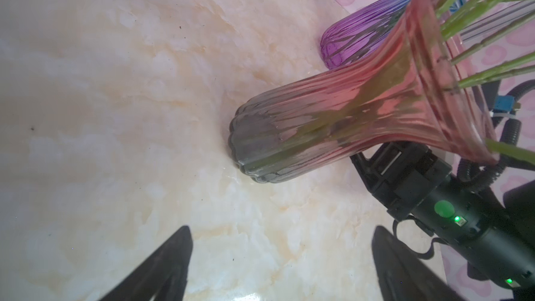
forward TCP travel left to the vase at (354, 36) - 33.6 centimetres.
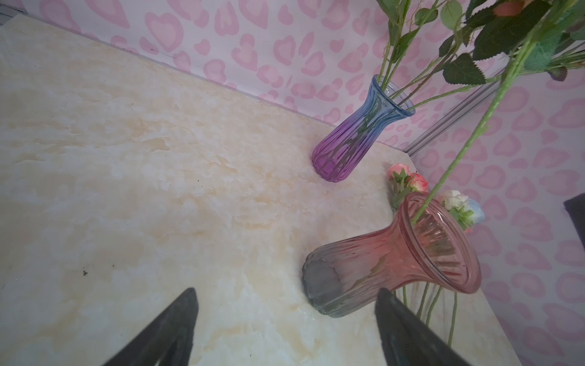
forward TCP travel left to the pink vase at (401, 254) - 9.5 centimetres.
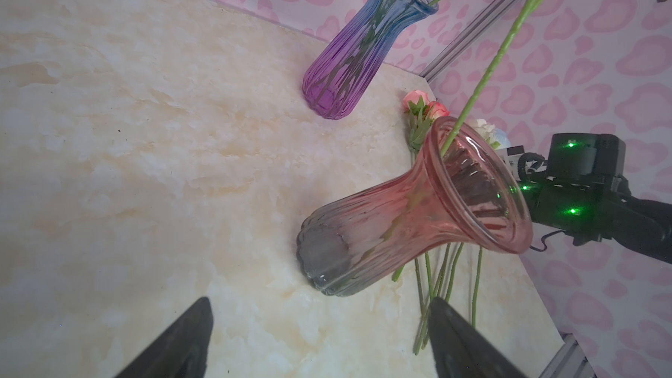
forward TCP travel left to the pink vase at (457, 199) - 6.2 centimetres.
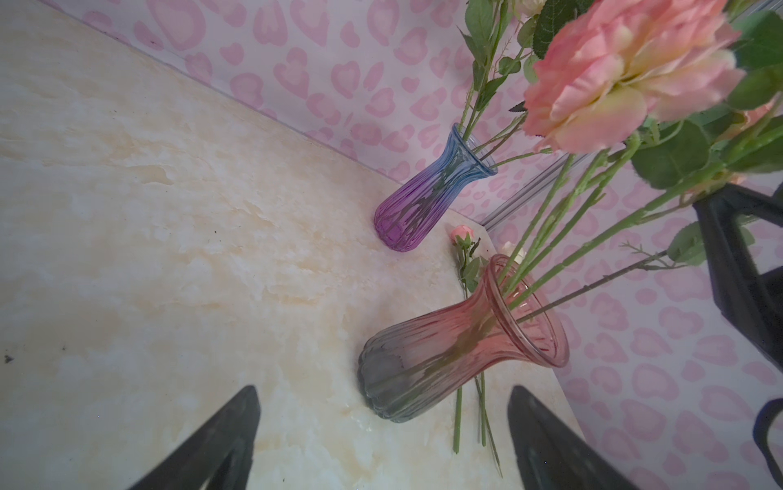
forward TCP travel left to the vase at (425, 356) - 14.5 centimetres.
